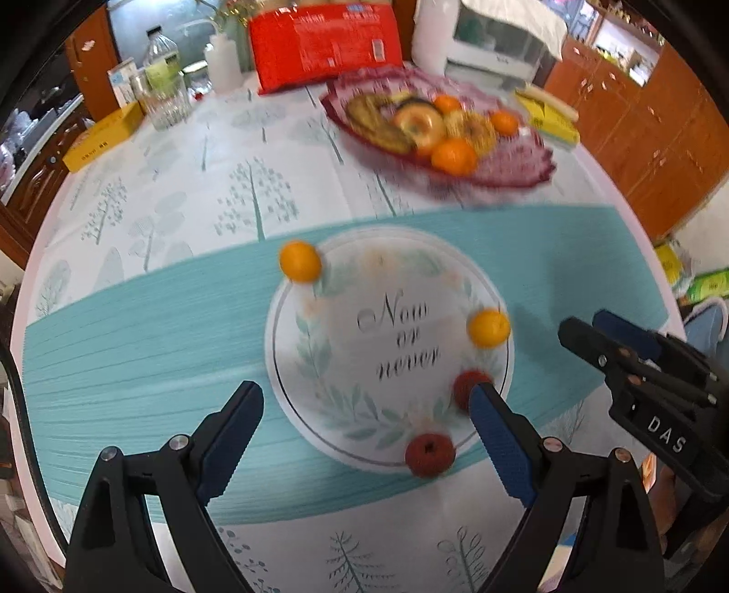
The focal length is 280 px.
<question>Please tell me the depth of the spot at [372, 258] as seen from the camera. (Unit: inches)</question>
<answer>approximately 9.3 inches</answer>
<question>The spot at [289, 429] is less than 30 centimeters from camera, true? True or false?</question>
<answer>true</answer>
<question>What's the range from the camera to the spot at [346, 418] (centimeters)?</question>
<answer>approximately 18.6 centimeters</answer>
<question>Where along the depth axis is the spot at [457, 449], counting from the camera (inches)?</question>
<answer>approximately 7.2 inches</answer>
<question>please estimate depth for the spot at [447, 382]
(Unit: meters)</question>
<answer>approximately 0.201 meters</answer>
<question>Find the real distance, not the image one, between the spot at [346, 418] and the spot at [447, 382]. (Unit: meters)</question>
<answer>approximately 0.080 meters</answer>
